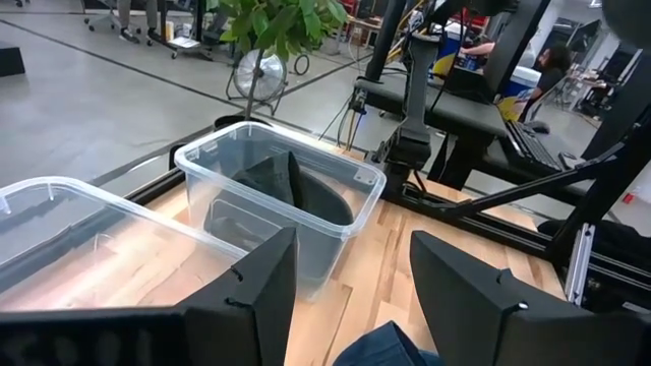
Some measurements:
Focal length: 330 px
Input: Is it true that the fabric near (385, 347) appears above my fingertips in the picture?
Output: No.
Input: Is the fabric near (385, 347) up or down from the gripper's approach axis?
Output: Down.
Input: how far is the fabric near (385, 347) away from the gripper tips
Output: 337 millimetres.
